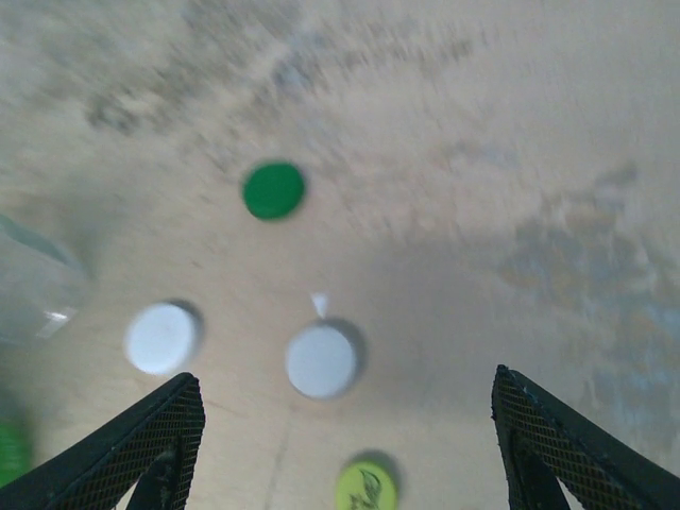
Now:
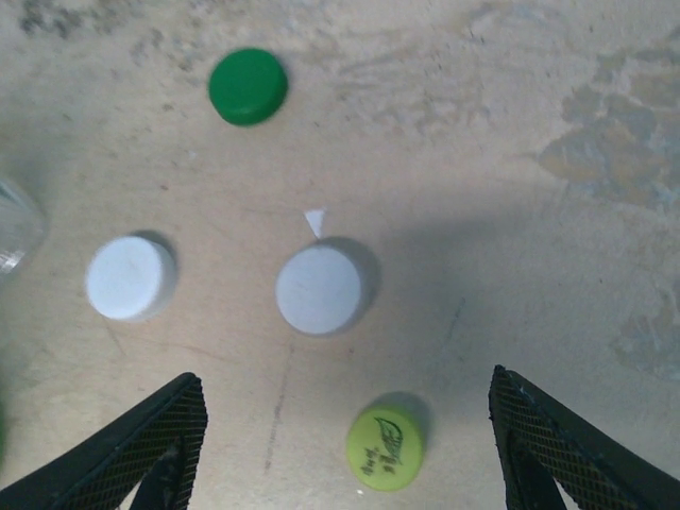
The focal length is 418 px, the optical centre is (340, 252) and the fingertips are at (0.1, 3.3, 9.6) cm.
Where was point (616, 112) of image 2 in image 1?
[554, 238]
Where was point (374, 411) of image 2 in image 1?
[358, 464]
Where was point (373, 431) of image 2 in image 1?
[357, 481]
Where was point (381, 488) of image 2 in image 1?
out of view
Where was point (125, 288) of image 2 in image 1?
[158, 347]
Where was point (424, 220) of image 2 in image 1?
[406, 310]
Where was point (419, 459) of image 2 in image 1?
[393, 506]
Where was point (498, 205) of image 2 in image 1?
[464, 303]
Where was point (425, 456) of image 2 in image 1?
[398, 504]
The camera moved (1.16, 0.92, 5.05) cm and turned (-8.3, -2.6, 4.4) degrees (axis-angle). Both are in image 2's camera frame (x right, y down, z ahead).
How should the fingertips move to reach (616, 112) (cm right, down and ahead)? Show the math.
Match in image 1: (554, 238)
Lens distortion: small
Corrected for the turn = (554, 238) rotated by (8.3, 2.6, -4.4) degrees = (579, 158)
Shift in y = 158 − 112 = 46 px
Pixels from centre = 158 − 252 = -94 px
Depth = (focal length × move down − pixels from centre × move ahead) ÷ shift = (418 × 0.92 − (-94) × 5.05) ÷ 46 = (384.56 − (-474.7)) ÷ 46 = 859.26 ÷ 46 = 18.7 cm
Right of the camera ≈ 12.6 cm
Down from the camera ≈ -6.4 cm
From the fingertips = (right, down, depth) − fingertips = (12.6, -6.4, 18.7) − (0.1, 3.3, 9.6) = (12.5, -9.7, 9.1) cm
Is that point where the fingertips would close? no
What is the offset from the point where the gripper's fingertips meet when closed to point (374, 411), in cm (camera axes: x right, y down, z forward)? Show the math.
Match in image 1: (358, 464)
Lens distortion: small
Corrected for the turn = (358, 464) rotated by (8.3, 2.6, -4.4) degrees = (389, 391)
Shift in y = 391 − 411 = -20 px
Pixels from centre = 391 − 252 = 139 px
Depth = (focal length × move down − pixels from centre × move ahead) ÷ shift = (418 × 0.92 − 139 × 5.05) ÷ (-20) = (384.56 − 701.95) ÷ (-20) = -317.39 ÷ (-20) = 15.9 cm
Right of the camera = (x − centre x) × depth ÷ focal length = (374 − 340) × 15.9 ÷ 418 = 1.3 cm
Down from the camera = (y − centre y) × depth ÷ focal length = (411 − 252) × 15.9 ÷ 418 = 6.0 cm
From the fingertips = (right, down, depth) − fingertips = (1.3, 6.0, 15.9) − (0.1, 3.3, 9.6) = (1.2, 2.7, 6.3) cm
Is that point where the fingertips would close? no
